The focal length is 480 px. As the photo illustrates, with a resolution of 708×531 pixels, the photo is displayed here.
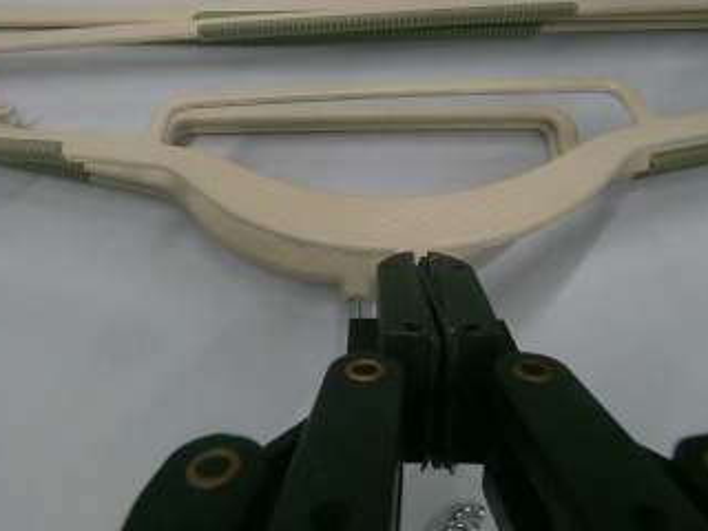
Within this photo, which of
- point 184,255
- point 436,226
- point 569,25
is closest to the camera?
point 436,226

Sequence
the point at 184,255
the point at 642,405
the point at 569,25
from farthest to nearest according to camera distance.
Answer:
the point at 569,25 > the point at 184,255 > the point at 642,405

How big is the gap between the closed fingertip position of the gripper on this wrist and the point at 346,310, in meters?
0.045

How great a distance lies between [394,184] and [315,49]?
0.254 ft

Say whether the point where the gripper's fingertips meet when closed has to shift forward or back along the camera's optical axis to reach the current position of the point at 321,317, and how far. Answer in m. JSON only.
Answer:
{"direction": "forward", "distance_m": 0.042}

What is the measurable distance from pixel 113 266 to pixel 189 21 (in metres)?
0.118

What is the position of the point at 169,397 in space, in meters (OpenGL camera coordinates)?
(-0.056, -0.040, -0.148)

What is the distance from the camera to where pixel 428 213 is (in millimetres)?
103

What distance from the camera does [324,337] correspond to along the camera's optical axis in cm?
15.2

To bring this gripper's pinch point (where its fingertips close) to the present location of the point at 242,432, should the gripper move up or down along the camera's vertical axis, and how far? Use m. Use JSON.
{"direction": "down", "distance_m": 0.041}

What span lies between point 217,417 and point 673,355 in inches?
5.51

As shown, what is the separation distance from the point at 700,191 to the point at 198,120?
19.0 centimetres

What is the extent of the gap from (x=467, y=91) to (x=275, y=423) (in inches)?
5.60

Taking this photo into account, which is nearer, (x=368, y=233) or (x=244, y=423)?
(x=368, y=233)

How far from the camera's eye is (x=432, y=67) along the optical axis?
199 millimetres

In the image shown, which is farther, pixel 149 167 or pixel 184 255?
pixel 184 255

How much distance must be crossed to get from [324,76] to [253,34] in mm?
39

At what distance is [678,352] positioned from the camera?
0.470ft

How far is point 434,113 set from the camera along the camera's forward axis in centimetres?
18.3

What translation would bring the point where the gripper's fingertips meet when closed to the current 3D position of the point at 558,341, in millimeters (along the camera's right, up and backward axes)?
(50, -16, -34)

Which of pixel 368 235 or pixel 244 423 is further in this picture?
pixel 244 423

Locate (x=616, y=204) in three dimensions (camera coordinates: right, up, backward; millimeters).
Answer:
(93, 22, -166)

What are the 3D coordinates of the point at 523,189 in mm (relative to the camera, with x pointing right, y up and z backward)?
(40, 18, -111)

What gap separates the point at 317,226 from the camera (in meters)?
0.104

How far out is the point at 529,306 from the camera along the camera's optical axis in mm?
153

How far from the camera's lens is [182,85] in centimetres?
20.2

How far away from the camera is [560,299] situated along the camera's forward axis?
153mm
